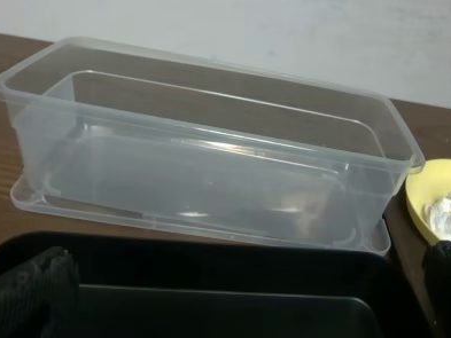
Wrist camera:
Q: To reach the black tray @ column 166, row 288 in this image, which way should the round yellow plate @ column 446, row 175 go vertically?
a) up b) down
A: b
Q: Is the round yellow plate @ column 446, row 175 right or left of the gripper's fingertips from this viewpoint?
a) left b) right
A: b
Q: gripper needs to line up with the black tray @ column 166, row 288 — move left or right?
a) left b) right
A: a
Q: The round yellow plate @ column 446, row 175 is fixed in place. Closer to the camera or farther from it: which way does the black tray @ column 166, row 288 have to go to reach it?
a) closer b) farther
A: b
